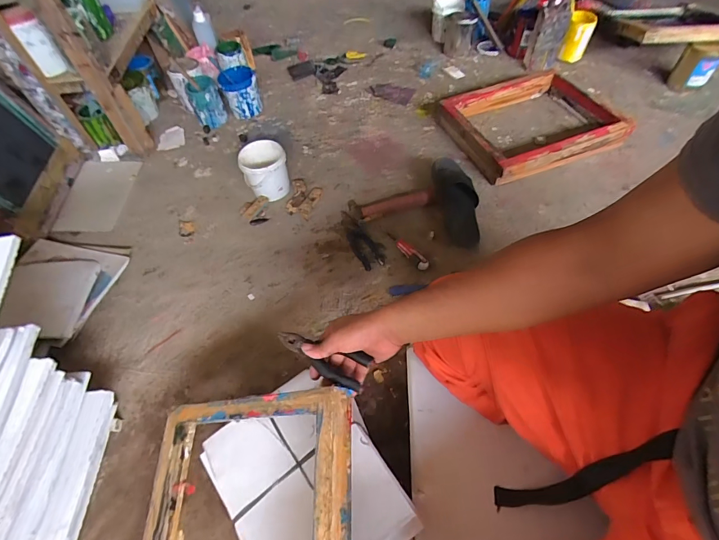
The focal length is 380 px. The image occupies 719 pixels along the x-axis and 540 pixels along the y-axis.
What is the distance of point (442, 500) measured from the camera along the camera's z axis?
578 mm

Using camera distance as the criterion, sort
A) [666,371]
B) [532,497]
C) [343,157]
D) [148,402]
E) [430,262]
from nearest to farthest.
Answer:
[666,371] < [532,497] < [148,402] < [430,262] < [343,157]

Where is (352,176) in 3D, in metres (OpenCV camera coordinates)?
(-0.019, -0.268, 1.077)

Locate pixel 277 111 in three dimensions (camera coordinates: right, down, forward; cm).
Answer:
(-26.9, -51.9, 123.3)

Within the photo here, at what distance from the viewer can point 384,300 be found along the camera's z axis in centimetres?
85.5

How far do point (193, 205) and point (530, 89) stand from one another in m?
1.050

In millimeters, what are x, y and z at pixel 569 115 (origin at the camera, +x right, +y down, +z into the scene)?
(628, -462, 1125)

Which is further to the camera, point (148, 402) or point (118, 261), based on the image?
point (118, 261)

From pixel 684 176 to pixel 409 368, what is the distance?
50.3 cm

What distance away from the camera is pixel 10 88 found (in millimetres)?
923

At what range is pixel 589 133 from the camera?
0.989 meters

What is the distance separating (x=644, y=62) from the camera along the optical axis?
1.204 m

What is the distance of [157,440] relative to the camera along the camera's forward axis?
707 millimetres

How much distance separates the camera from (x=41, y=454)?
564mm

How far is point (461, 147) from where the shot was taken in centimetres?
106.9

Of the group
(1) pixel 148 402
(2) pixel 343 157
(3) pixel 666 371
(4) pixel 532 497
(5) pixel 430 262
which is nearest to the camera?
(3) pixel 666 371

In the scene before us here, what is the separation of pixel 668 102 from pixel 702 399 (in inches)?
45.29

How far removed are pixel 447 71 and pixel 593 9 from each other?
49.7cm

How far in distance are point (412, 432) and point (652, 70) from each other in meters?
1.325

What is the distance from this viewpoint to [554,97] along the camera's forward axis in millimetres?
1161

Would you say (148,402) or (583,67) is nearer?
(148,402)

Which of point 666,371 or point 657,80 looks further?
point 657,80

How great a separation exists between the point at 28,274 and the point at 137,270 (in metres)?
0.214
